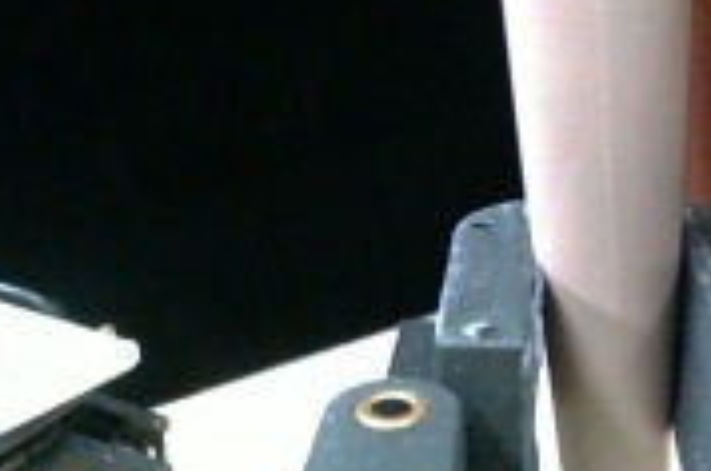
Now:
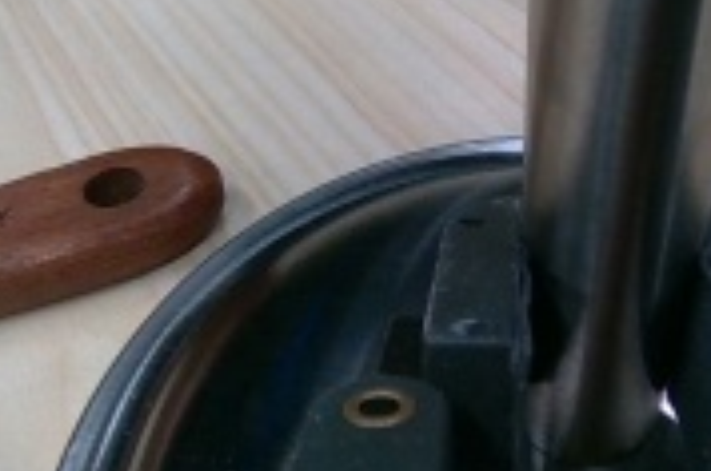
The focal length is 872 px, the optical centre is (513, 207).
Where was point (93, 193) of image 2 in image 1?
out of view
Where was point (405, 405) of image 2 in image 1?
on the gripper
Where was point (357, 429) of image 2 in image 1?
on the gripper
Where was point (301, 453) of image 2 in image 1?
on the gripper
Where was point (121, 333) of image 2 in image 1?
out of view
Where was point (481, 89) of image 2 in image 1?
out of view
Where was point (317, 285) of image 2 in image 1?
out of view
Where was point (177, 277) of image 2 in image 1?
out of view
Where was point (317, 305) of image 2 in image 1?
out of view
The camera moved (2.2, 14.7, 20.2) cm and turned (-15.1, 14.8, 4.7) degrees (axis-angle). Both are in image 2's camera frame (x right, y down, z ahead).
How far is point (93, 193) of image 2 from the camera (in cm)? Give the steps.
In image 1: out of view, so can't triangulate
Estimated depth ≈ 15.1 cm
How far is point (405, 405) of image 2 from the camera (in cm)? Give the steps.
In image 1: it moves with the camera, so can't triangulate
Estimated depth ≈ 6.8 cm
